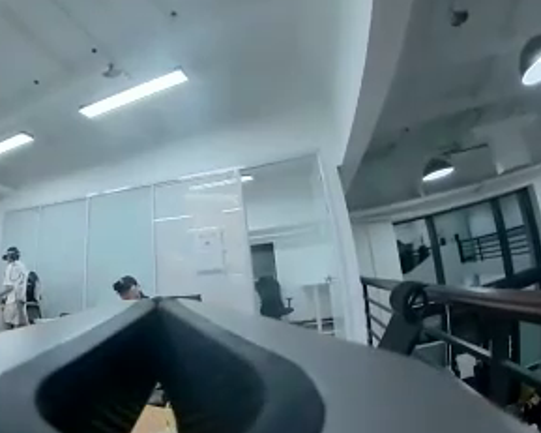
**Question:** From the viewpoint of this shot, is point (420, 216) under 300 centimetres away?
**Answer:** no

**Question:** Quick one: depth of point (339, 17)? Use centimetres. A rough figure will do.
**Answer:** approximately 159 centimetres

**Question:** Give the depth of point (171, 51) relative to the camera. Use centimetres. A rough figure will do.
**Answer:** approximately 277 centimetres

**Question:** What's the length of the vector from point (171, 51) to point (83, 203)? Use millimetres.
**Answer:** approximately 2482 millimetres

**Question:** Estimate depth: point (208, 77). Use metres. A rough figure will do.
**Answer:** approximately 3.35 metres

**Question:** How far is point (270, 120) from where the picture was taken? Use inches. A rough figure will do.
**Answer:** approximately 130 inches

